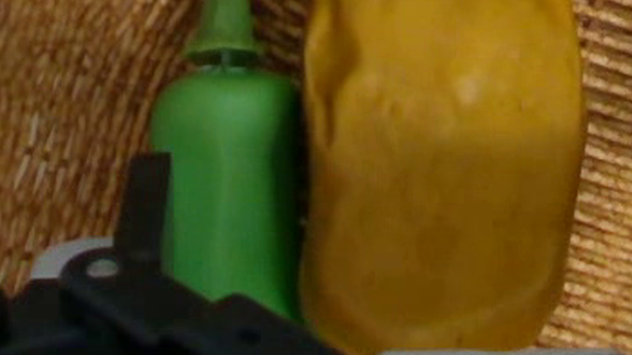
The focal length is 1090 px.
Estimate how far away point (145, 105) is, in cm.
24.5
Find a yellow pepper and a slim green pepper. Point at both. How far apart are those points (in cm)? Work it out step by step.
Yellow pepper: pixel (444, 133), depth ~ 19.8 cm
Slim green pepper: pixel (229, 169), depth ~ 21.8 cm
Offset in the image plane ~ 4.0 cm
Depth offset = 21.8 - 19.8 = 2.0 cm
Total distance = sqrt(offset in the image plane**2 + depth offset**2) = sqrt(4.0**2 + 2.0**2) = 4.5 cm
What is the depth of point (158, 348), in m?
0.120
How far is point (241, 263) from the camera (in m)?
0.216
